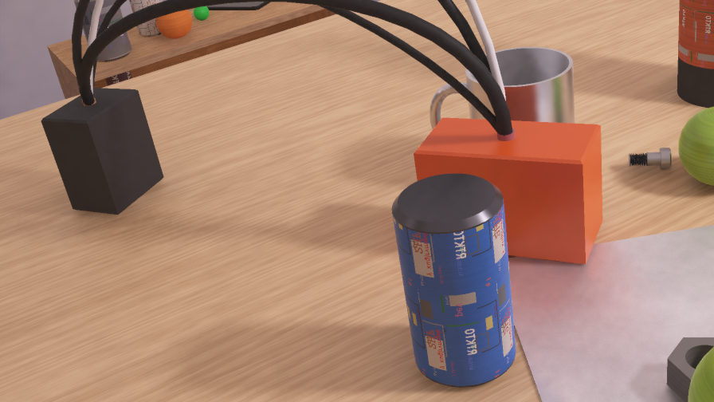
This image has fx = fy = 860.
the can near (456, 277) z distance from camera (meters):
0.498
the bolt near (653, 159) camera distance (meters):
0.735
real distance the bolt near (653, 159) to the can near (456, 277) (meters):
0.317
